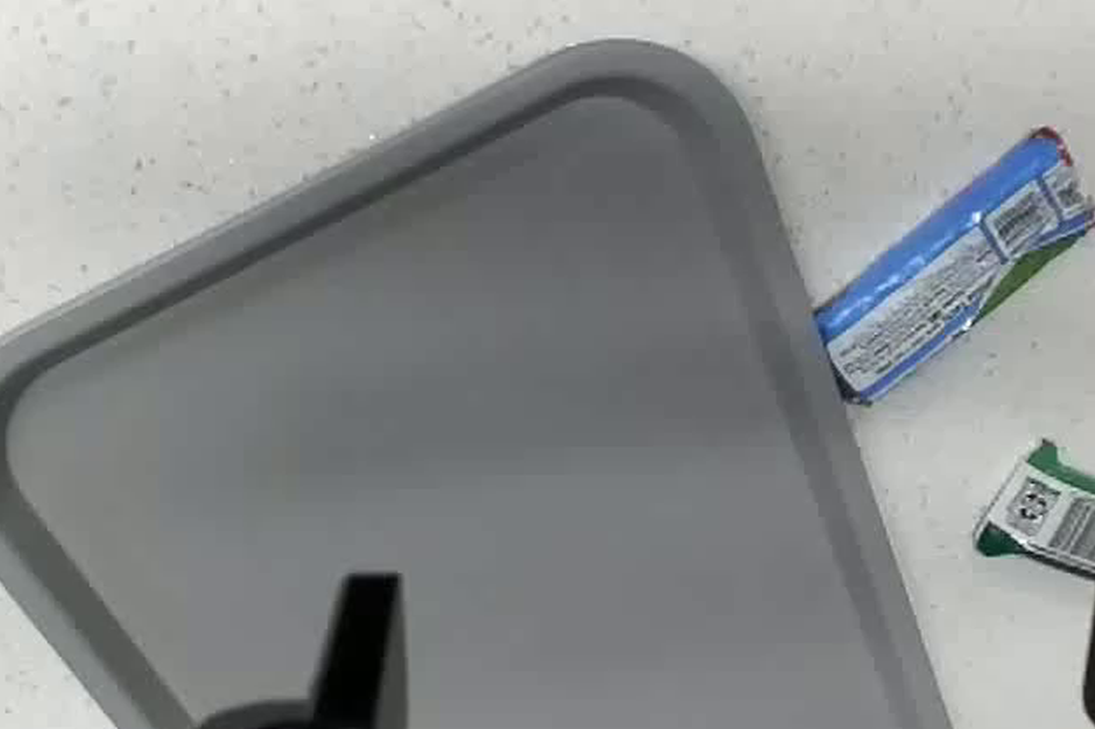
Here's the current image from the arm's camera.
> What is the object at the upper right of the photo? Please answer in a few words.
A blue-wrapped packaged item
> Need depth of the tray at pixel (x=463, y=437) from the camera. (Unit: mm) A rough figure will do.
484 millimeters
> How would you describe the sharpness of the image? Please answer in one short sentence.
The image is somewhat soft, with fine details such as small print being difficult to read.
> How far away from the viewer does the blue-wrapped bar at pixel (x=959, y=272) sit, in mm? A rough figure will do.
485 millimeters
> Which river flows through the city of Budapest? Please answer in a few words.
The Danube
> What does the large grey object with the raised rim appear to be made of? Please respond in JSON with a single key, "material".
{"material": "plastic"}
